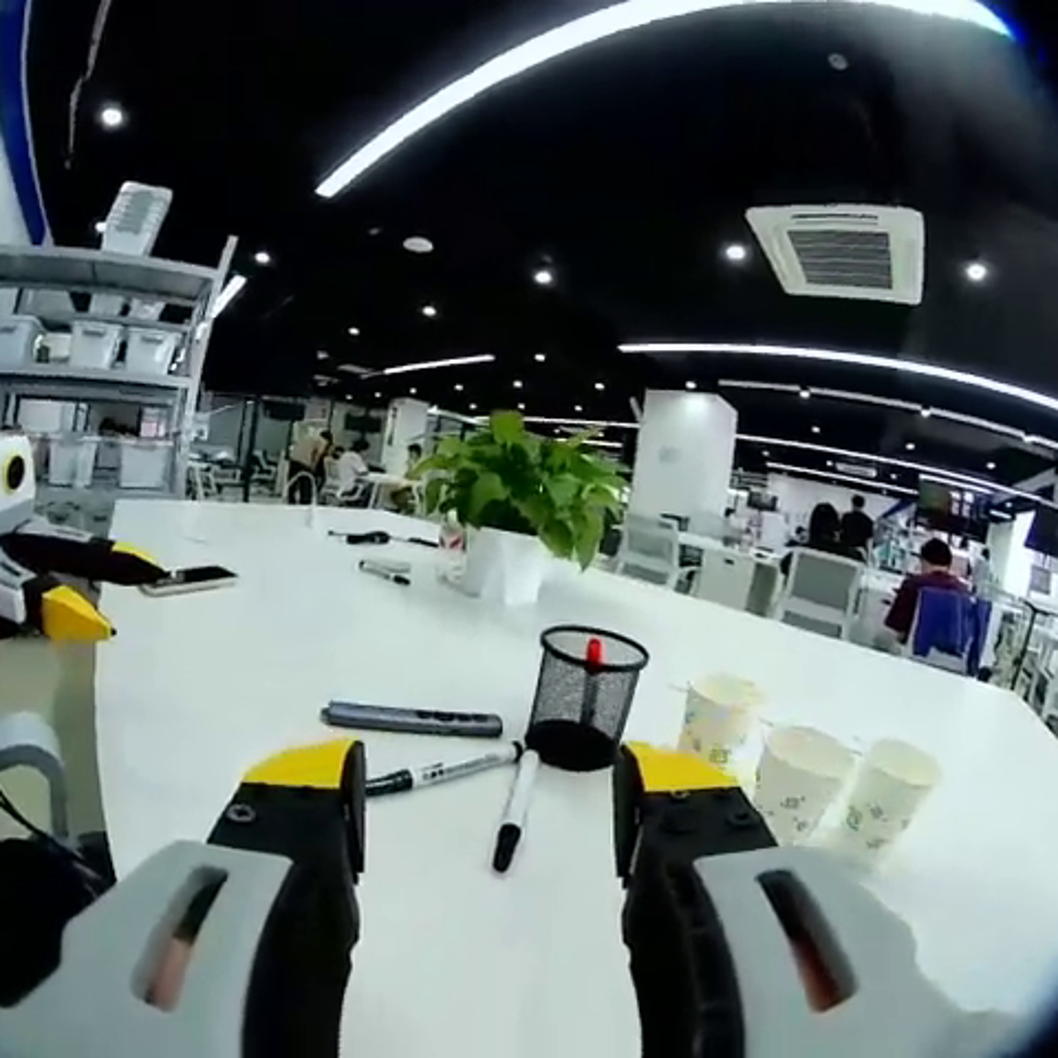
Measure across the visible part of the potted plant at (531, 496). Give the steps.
True span ~ 27.0 cm
Endpoints: (467, 532), (603, 458)
Span in the image = sqrt((603 - 467)**2 + (532 - 458)**2) = 155 px
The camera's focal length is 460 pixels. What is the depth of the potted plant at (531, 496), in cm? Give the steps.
Depth = focal length * true span / span in the image = 460 * 27.0 / 155 = 80.1 cm
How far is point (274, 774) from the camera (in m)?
0.078
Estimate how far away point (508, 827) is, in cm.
24.1
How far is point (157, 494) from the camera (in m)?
1.890
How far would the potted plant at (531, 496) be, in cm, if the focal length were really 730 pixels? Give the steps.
Depth = focal length * true span / span in the image = 730 * 27.0 / 155 = 127.2 cm
